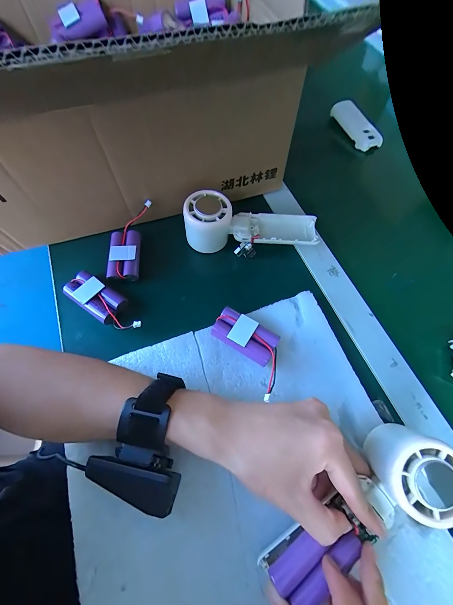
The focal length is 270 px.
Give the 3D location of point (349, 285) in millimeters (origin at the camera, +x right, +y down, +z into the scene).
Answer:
(153, -21, 331)

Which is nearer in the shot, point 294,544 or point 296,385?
point 294,544

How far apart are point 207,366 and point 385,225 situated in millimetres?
748

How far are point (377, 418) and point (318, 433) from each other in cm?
11.2

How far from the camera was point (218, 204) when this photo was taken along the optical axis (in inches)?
12.49

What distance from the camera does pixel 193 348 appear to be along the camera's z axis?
279mm

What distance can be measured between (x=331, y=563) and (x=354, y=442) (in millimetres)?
96

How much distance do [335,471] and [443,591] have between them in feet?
0.448

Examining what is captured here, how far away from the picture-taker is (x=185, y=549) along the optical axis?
21.1cm

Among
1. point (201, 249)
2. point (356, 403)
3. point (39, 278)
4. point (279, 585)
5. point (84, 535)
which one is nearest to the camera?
point (279, 585)

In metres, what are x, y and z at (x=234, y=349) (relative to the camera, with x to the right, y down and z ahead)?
(0.008, 0.050, 0.278)

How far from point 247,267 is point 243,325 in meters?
0.108

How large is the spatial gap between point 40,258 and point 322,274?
4.345 ft

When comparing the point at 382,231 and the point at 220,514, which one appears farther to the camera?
the point at 382,231

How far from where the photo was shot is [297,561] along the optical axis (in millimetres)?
191

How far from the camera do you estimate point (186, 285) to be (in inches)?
13.61

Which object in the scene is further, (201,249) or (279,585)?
(201,249)

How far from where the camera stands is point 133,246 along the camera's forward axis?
12.55 inches

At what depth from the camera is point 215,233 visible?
0.314 metres

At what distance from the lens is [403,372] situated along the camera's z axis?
0.934ft

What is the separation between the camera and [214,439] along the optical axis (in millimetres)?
189

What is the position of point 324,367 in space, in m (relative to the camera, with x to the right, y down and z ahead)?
(0.100, 0.067, 0.272)

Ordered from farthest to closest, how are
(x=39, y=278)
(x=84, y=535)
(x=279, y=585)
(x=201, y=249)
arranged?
(x=39, y=278) → (x=201, y=249) → (x=84, y=535) → (x=279, y=585)
